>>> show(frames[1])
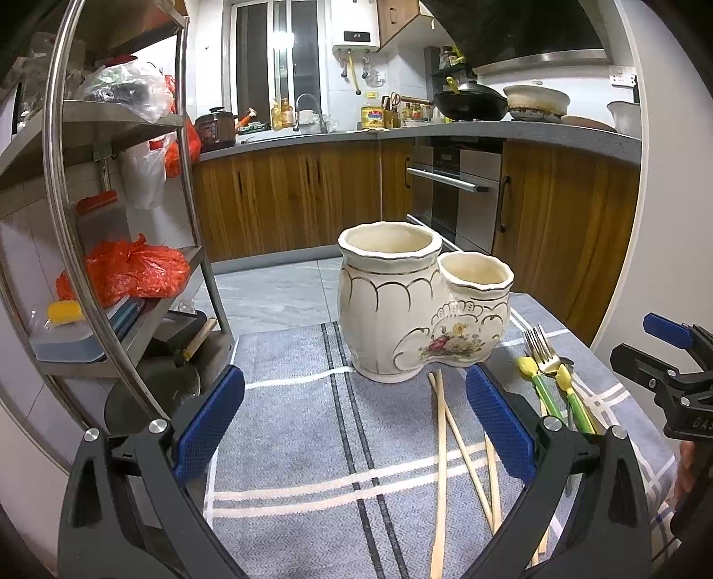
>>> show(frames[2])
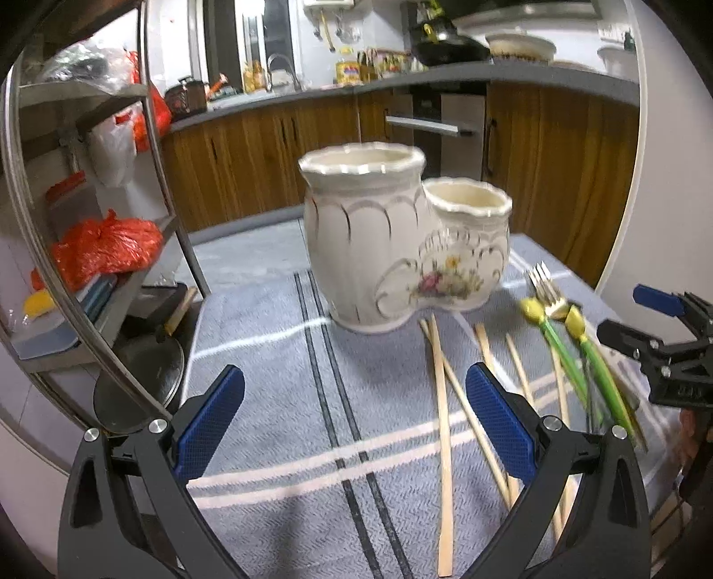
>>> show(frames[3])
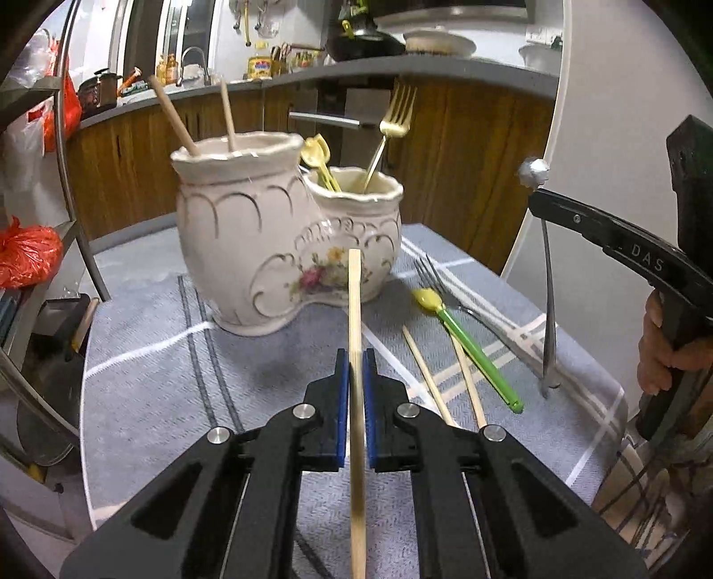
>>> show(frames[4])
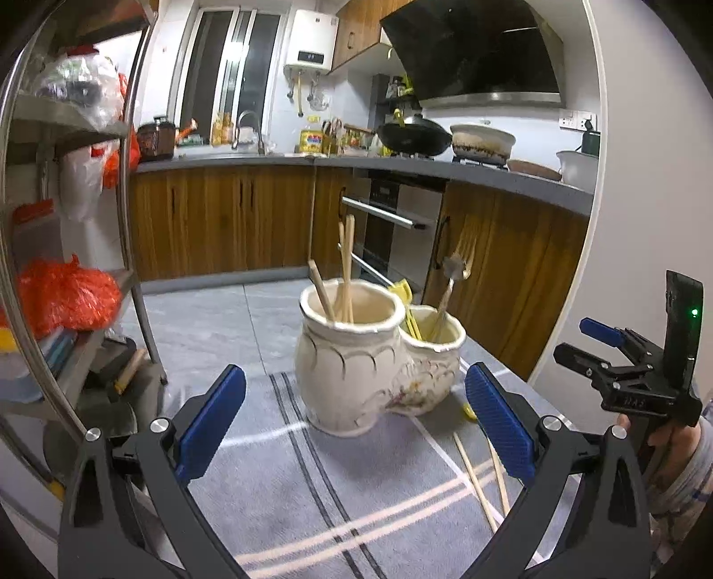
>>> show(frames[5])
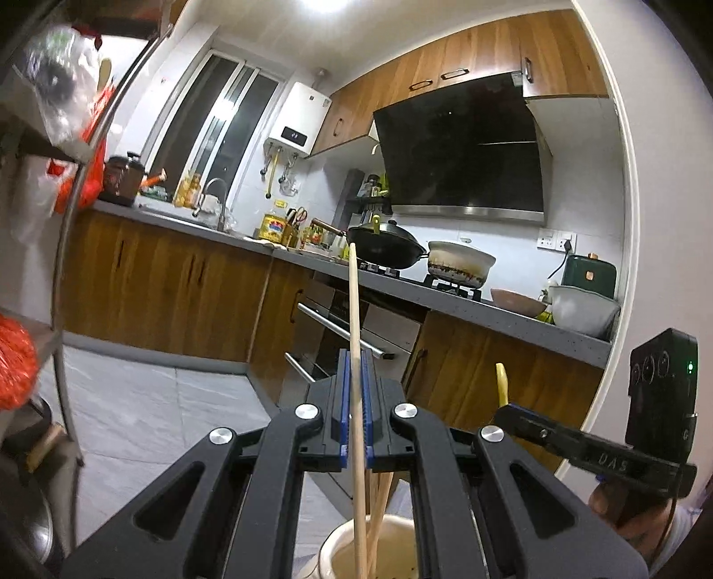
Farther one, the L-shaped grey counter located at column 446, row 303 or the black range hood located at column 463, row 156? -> The black range hood is farther.
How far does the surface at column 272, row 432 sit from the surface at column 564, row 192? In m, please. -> Roughly 1.24 m.
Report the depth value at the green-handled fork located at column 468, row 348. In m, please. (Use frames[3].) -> 0.20 m or so.
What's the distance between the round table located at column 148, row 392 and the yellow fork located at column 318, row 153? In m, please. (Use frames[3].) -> Around 0.22 m.
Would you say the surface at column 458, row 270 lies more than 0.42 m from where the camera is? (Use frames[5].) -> yes
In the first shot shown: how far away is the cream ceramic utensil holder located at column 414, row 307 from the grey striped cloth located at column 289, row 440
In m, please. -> Roughly 0.15 m.
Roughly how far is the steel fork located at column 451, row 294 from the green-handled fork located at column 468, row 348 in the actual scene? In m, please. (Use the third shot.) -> About 0.07 m.
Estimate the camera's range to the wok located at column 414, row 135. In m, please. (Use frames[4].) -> Around 1.01 m.
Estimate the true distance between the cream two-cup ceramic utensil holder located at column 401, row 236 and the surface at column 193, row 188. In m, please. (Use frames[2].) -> Estimated: 1.59 m.
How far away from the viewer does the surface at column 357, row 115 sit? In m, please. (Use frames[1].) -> Around 1.78 m.
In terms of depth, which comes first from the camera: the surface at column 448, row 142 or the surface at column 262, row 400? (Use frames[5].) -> Should be the surface at column 448, row 142.
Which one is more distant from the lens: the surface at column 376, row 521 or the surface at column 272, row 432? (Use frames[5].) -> The surface at column 376, row 521 is more distant.
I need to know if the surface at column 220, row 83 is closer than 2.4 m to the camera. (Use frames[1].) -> yes
